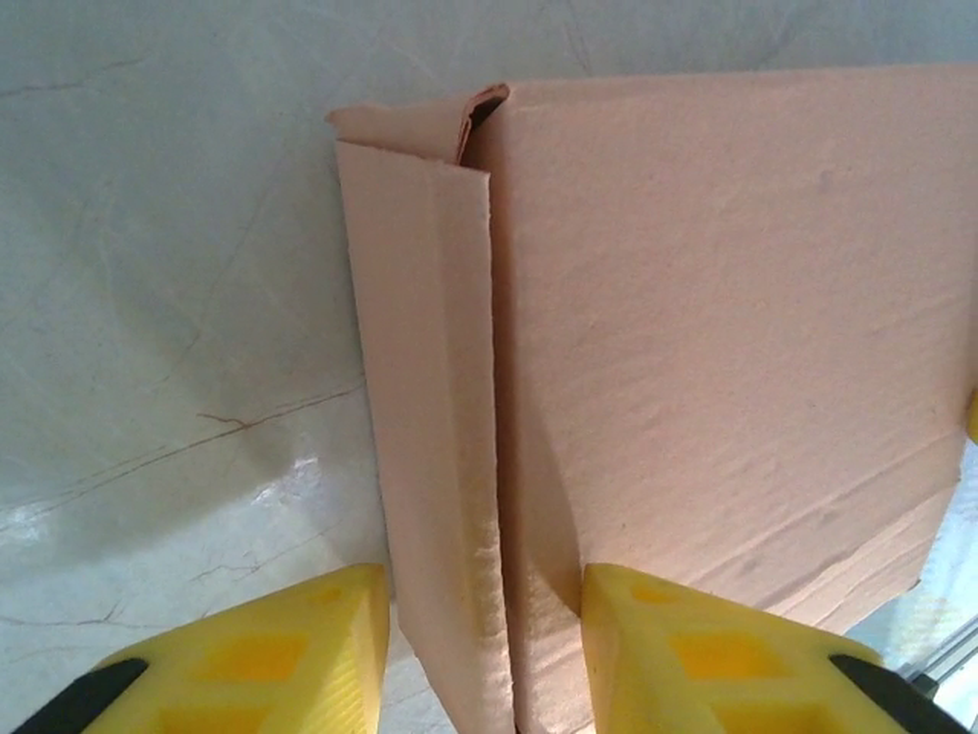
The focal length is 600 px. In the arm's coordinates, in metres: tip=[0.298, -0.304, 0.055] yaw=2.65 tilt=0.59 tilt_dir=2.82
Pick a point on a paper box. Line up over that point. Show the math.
Paper box: at (663, 306)
Where the gripper would land: (485, 596)
Offset right in the picture ~ 0.031 m
Offset up in the picture ~ 0.042 m
Picture right, in the arm's axes = (cos(yaw), sin(yaw)) = (cos(2.65), sin(2.65)) = (-0.882, 0.472)
Picture up, in the arm's axes = (-sin(yaw), cos(yaw)) = (-0.472, -0.882)
Move = offset right * picture right + offset up * picture up = 0.031 * (-0.882, 0.472) + 0.042 * (-0.472, -0.882) = (-0.047, -0.022) m
Goal = tip + move = (0.298, -0.304) + (-0.047, -0.022) = (0.251, -0.326) m
Length of the move = sqrt((-0.047)**2 + (-0.022)**2) = 0.052 m
Lined up to begin with (within 0.02 m)? 0.052 >= 0.02, so no
